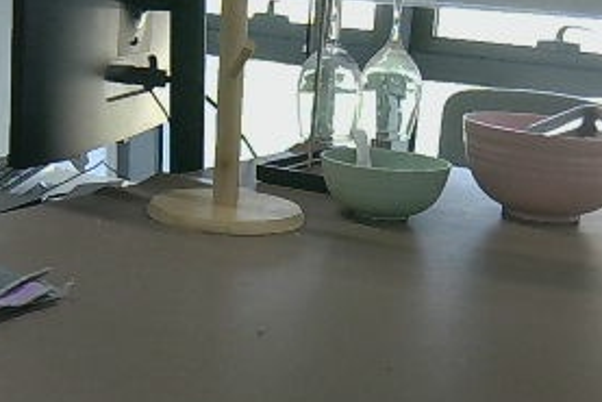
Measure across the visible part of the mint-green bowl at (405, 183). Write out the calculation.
Actual size ≈ 11.7 cm
Edge pixels: (327, 184), (444, 184)
Size in pixels = 444 - 327 = 117 px
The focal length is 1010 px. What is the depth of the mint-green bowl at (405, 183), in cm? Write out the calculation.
Depth = focal length × actual size / size in pixels = 1010 × 11.7 / 117 = 101.0 cm
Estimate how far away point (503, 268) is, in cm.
87.2
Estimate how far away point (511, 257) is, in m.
0.919
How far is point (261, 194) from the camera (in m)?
1.042
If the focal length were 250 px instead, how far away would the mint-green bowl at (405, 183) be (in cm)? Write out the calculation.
Depth = focal length × actual size / size in pixels = 250 × 11.7 / 117 = 25.0 cm
